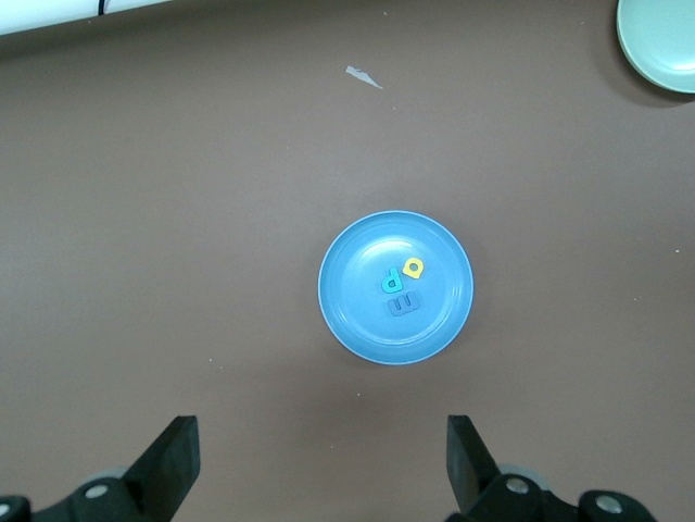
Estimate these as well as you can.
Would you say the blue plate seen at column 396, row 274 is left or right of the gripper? right
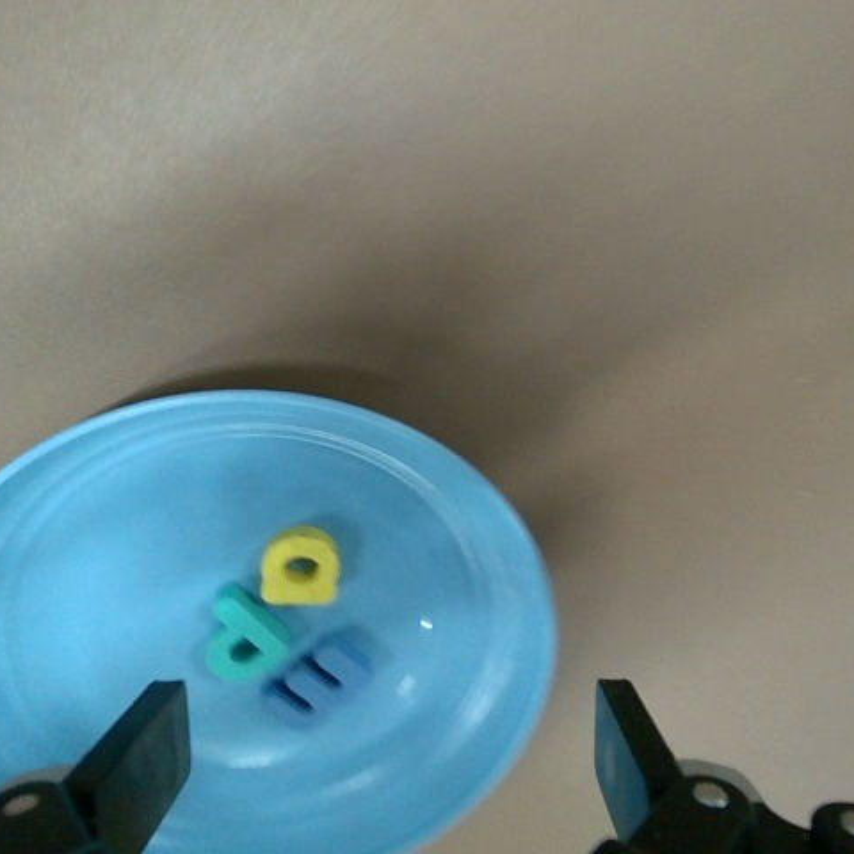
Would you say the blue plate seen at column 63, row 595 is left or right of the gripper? left
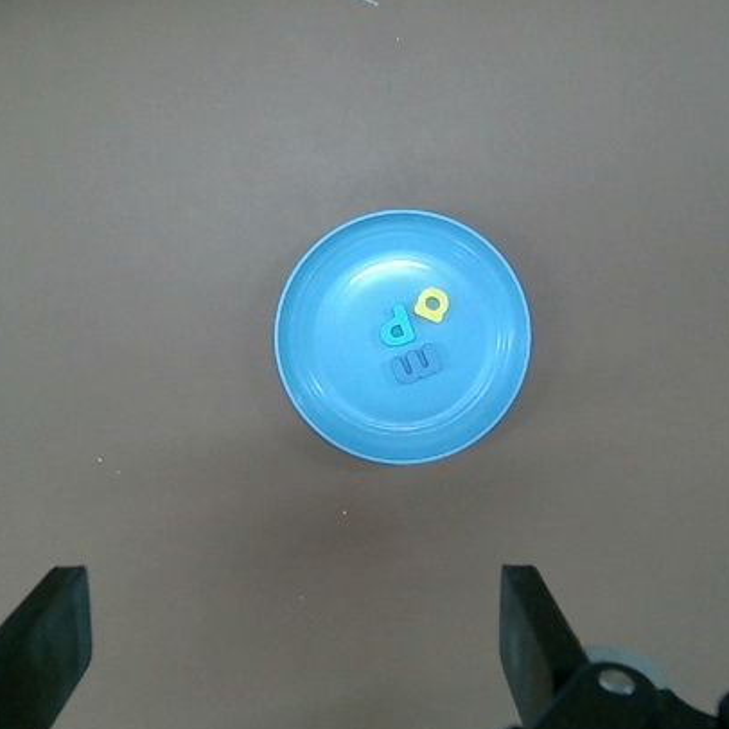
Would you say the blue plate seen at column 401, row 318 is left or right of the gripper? right
